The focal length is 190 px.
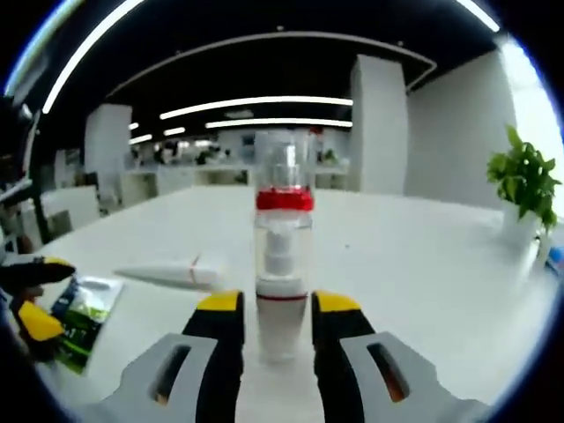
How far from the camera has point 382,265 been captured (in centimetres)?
25.0

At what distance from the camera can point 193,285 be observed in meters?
0.20

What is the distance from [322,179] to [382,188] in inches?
72.75

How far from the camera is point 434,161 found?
84.83 inches

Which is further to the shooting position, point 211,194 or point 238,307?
point 211,194

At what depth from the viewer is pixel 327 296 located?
0.318 ft

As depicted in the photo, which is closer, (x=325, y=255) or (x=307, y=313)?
(x=307, y=313)

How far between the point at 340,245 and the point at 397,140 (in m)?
2.50

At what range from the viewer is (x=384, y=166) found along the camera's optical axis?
2187 millimetres

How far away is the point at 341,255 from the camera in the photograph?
11.37 inches

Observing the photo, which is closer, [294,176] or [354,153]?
[294,176]

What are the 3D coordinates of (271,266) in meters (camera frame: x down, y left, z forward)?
(0.030, 0.004, 0.100)

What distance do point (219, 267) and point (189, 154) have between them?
15.050ft

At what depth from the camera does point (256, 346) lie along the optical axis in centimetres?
13.0

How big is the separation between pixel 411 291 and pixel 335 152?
479.0 centimetres

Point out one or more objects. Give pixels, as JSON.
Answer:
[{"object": "potted plant", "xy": [526, 181]}]

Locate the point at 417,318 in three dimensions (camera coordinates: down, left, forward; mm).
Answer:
(119, -152, 139)

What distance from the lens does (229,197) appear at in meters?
0.68
